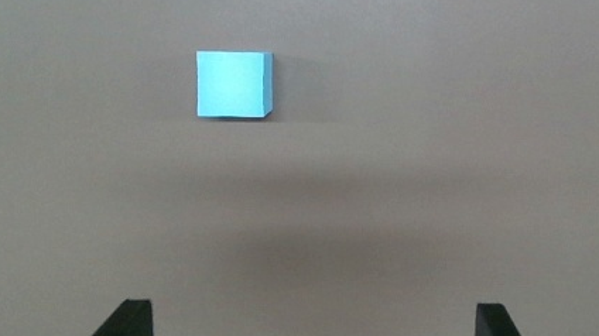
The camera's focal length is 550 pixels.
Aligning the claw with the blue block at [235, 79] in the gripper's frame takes 99 mm left and 56 mm up.
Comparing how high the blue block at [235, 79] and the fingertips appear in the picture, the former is higher.
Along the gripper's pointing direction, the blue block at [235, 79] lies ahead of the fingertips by 360 mm.
